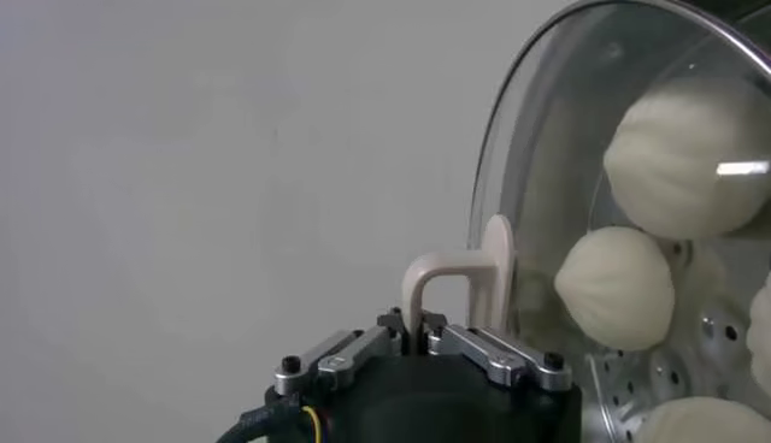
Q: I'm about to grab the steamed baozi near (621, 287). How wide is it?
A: 6.2 centimeters.
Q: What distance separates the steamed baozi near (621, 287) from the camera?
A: 22.6 centimeters.
